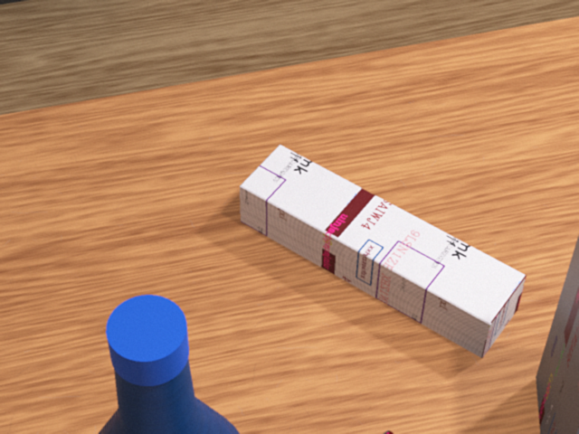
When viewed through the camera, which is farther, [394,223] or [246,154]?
[246,154]

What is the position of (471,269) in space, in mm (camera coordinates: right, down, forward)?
(117, 34, 818)

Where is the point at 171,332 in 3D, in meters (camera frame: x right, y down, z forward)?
(-0.044, 0.043, 0.472)

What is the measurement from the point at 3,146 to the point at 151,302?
0.489m

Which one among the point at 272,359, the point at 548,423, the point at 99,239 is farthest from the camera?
the point at 99,239

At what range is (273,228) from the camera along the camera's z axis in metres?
0.870

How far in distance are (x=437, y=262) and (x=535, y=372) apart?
94 millimetres

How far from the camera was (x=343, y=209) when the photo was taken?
84.8 cm

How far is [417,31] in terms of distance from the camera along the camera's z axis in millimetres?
2402

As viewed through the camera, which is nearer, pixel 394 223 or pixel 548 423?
pixel 548 423

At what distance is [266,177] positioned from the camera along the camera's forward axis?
865 mm

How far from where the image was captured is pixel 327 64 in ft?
3.254

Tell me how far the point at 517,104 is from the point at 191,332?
317mm

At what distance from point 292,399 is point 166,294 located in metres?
0.117

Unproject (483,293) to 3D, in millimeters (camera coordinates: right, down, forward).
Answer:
(123, 48, 806)

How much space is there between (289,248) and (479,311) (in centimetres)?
14.6

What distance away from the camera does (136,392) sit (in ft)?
1.585

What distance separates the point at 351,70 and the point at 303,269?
0.649 feet

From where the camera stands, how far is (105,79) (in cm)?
231.3

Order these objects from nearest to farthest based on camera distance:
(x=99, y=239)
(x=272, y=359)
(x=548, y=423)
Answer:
(x=548, y=423), (x=272, y=359), (x=99, y=239)

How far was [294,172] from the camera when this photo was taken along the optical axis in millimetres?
869

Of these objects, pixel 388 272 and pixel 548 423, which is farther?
pixel 388 272

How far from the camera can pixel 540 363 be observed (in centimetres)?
79.6
